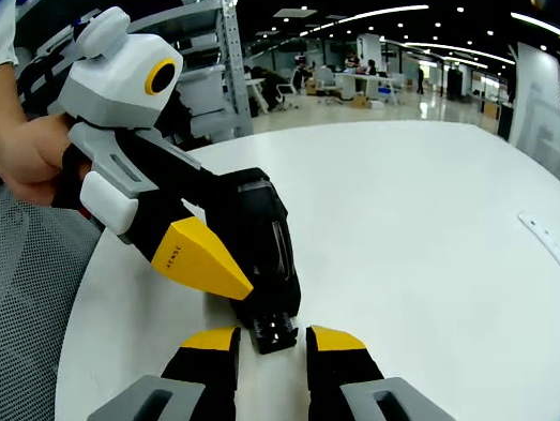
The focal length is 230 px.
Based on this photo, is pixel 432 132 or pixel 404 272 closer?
pixel 404 272

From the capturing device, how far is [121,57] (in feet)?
0.264

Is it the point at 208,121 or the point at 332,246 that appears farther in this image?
the point at 208,121

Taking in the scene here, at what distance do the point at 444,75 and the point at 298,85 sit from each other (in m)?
4.108

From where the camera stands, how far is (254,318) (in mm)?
133

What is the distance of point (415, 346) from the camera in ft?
0.371

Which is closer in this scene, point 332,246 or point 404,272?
point 404,272

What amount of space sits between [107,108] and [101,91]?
1.2 cm

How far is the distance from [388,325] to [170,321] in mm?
163

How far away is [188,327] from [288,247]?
0.099 metres

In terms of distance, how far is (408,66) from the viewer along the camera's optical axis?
14.471 feet

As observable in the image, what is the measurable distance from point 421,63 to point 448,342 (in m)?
6.871

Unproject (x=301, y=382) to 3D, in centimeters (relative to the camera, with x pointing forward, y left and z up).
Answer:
(10.9, -1.4, -10.5)

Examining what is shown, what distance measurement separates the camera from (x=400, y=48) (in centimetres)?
429.8

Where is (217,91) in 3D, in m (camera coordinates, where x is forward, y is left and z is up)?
(1.061, 0.327, 0.636)

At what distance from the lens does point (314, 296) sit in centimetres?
16.2

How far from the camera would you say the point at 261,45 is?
15.636 feet

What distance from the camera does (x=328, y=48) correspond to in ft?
15.946

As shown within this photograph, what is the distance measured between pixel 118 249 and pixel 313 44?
6.549 meters

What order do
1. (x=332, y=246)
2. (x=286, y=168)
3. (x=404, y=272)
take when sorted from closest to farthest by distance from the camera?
(x=404, y=272) < (x=332, y=246) < (x=286, y=168)

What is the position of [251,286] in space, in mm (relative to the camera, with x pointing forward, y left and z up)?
(116, 15, -41)

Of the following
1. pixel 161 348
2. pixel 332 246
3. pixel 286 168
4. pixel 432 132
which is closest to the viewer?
pixel 161 348

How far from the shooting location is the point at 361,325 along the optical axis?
0.136 metres
